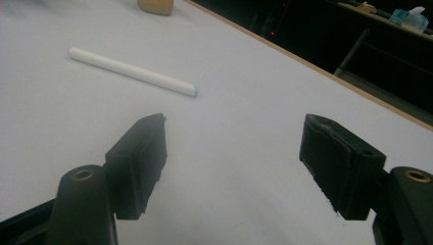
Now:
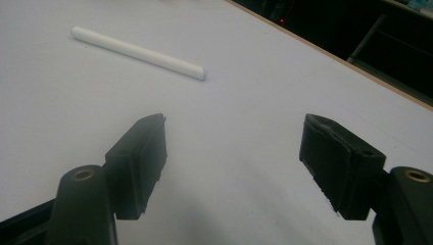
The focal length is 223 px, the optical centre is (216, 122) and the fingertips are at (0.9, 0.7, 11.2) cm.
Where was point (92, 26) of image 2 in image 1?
[88, 46]
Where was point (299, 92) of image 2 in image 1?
[288, 106]
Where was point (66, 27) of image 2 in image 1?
[64, 47]
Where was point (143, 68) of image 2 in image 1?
[137, 86]
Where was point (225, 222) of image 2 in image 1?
[217, 231]
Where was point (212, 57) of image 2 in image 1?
[204, 74]
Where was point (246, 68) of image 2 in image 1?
[236, 84]
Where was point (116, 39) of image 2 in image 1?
[111, 59]
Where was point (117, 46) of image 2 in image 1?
[113, 66]
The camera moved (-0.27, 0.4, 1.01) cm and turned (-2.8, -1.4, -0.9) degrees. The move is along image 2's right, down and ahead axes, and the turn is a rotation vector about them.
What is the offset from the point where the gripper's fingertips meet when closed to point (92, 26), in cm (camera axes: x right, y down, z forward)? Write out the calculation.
Same point in image 1: (88, 46)
Lens distortion: small
With the camera's turn undone = (88, 46) rotated by (2.8, 1.4, 0.9) degrees = (94, 33)
Shift in y = 33 - 26 = 7 px, too small to triangulate
Estimated depth ≈ 26.0 cm
Right of the camera ≈ -14.6 cm
Down from the camera ≈ -11.4 cm
From the fingertips = (right, down, depth) - fingertips = (-14.6, -11.4, 26.0) - (0.9, 0.7, 11.2) = (-15.5, -12.1, 14.8) cm
Is that point where the fingertips would close? no
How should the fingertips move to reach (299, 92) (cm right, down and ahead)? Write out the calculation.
Same point in image 1: (288, 106)
Lens distortion: small
With the camera's turn undone = (288, 106) rotated by (2.8, 1.4, 0.9) degrees = (295, 96)
Shift in x = 295 - 299 = -4 px, too small to triangulate
Estimated depth ≈ 27.2 cm
Right of the camera ≈ 10.3 cm
Down from the camera ≈ -3.7 cm
From the fingertips = (right, down, depth) - fingertips = (10.3, -3.7, 27.2) - (0.9, 0.7, 11.2) = (9.4, -4.4, 16.0) cm
Is that point where the fingertips would close? no
